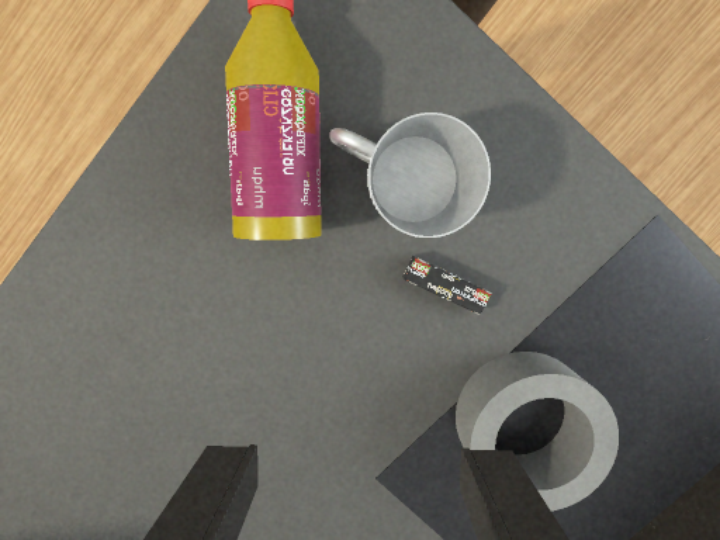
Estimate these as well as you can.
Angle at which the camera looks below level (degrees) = 80
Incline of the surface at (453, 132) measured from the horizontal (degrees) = 87
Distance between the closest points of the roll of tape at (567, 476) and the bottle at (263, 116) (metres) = 0.17
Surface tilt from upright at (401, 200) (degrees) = 90
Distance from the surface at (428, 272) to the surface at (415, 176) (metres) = 0.07
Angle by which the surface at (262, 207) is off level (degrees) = 9
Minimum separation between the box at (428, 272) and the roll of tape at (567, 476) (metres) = 0.05
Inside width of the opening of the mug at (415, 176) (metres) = 0.08
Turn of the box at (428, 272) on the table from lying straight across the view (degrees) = 25
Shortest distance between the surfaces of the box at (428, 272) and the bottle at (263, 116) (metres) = 0.07
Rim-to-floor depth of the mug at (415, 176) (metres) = 0.07
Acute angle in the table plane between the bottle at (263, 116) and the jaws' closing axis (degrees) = 89
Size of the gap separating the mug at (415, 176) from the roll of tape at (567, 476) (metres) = 0.13
